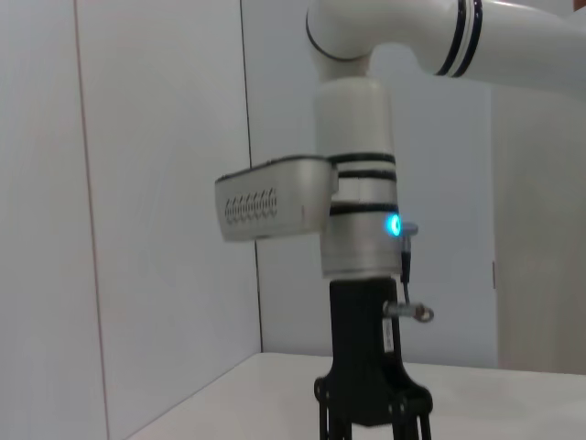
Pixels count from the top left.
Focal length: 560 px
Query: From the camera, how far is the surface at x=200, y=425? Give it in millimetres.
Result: Looks like 677 millimetres.
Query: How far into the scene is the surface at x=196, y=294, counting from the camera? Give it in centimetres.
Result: 78.4 centimetres from the camera.
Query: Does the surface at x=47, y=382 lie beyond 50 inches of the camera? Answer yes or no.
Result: no
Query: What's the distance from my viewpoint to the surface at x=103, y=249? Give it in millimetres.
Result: Somewhere near 609 millimetres.
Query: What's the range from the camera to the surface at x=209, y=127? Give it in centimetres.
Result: Somewhere near 84.4 centimetres.
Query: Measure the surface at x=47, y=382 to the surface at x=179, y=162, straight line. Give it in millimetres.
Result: The distance is about 340 millimetres.
